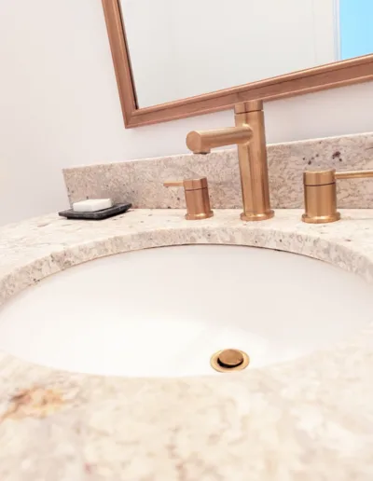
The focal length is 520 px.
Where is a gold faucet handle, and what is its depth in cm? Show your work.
Location: (194, 197)
Endpoints: (183, 180), (207, 217)
Span in pixels = √((207 − 183)² + (217 − 180)²) = 44 px
Real span ≈ 7.4 cm
Distance from the camera = focal length × real span / span in pixels = 520 × 7.4 / 44 = 87.5 cm
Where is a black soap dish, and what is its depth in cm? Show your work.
Location: (97, 213)
Endpoints: (59, 214), (131, 206)
Span in pixels = √((131 − 59)² + (214 − 206)²) = 72 px
Real span ≈ 13.8 cm
Distance from the camera = focal length × real span / span in pixels = 520 × 13.8 / 72 = 99.7 cm
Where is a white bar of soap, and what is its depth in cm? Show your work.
Location: (91, 205)
Endpoints: (73, 208), (112, 202)
Span in pixels = √((112 − 73)² + (208 − 202)²) = 39 px
Real span ≈ 7.5 cm
Distance from the camera = focal length × real span / span in pixels = 520 × 7.5 / 39 = 100.0 cm
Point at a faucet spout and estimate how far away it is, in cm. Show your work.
Location: (245, 154)
Endpoints: (235, 105), (264, 219)
Span in pixels = √((264 − 235)² + (219 − 105)²) = 118 px
Real span ≈ 17.7 cm
Distance from the camera = focal length × real span / span in pixels = 520 × 17.7 / 118 = 78.0 cm
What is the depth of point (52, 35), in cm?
107.4
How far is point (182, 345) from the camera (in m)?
0.771
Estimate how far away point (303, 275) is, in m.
0.727
